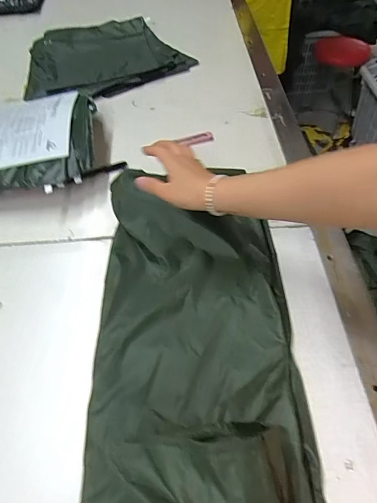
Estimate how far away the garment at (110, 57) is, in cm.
92.0
